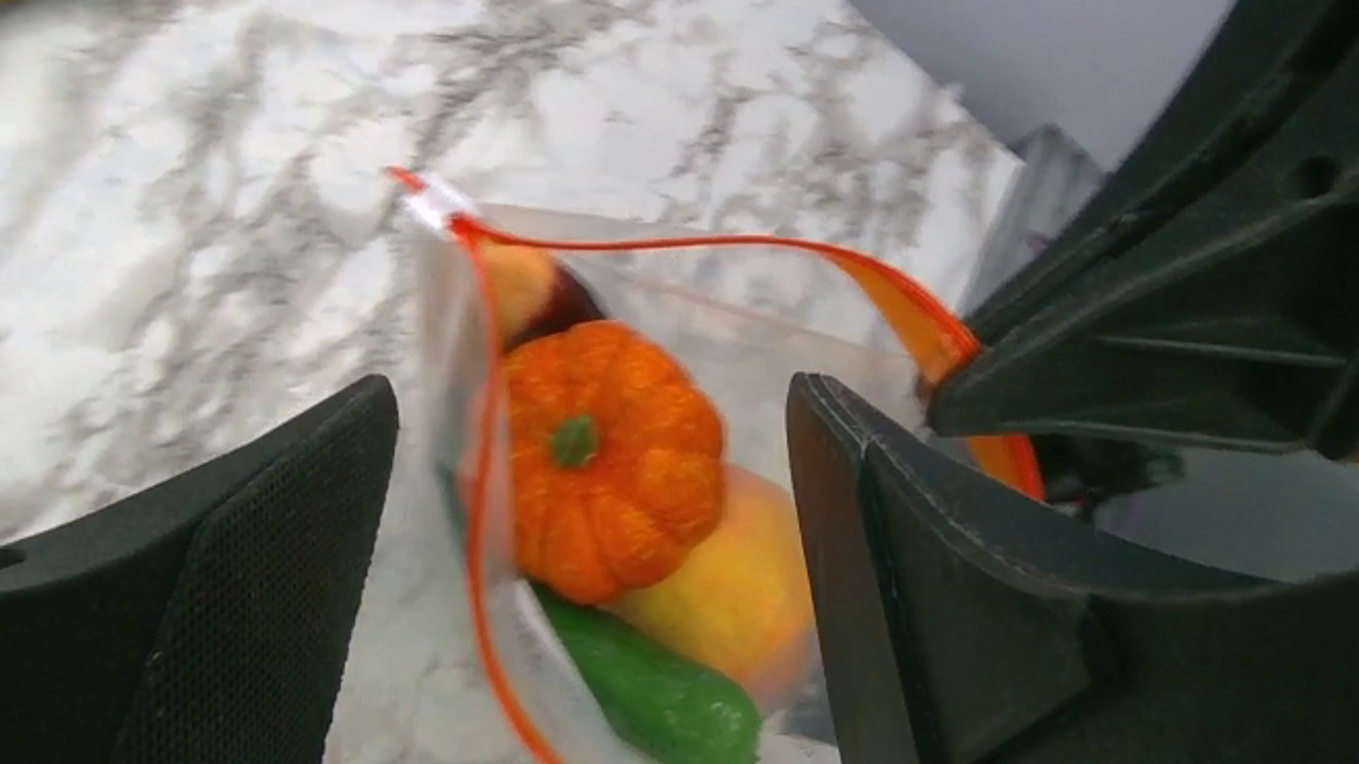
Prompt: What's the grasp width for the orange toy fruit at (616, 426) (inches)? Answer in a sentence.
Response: To grasp the orange toy fruit at (616, 426), the gripper must open about 2.4 inches.

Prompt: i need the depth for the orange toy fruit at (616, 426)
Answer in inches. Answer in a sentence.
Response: The range from the camera to the orange toy fruit at (616, 426) is 9.9 inches.

